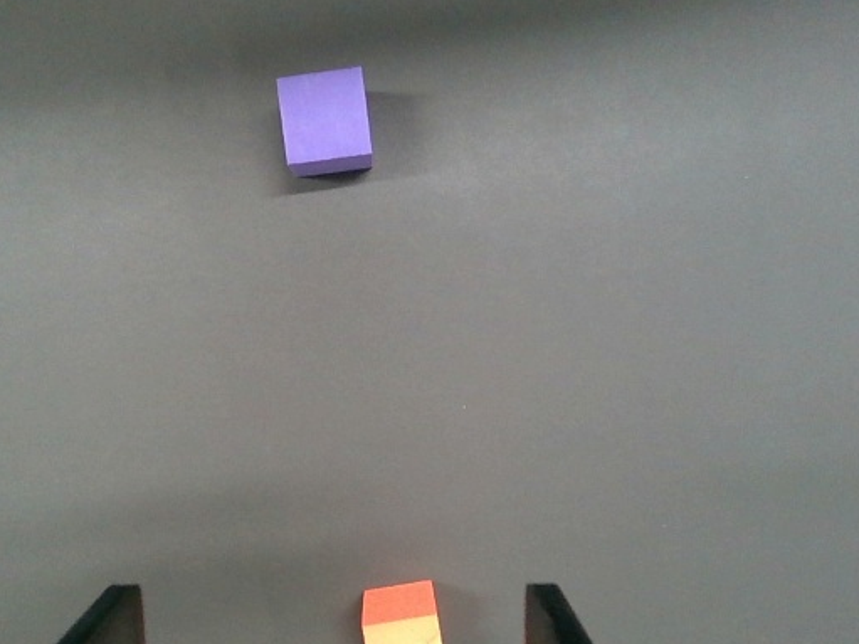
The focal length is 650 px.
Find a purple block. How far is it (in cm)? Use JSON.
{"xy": [323, 105], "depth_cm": 45.9}
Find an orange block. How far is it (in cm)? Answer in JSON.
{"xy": [402, 636], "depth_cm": 51.8}
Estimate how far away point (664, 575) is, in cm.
56.8
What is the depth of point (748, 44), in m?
0.499
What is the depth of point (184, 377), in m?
0.550
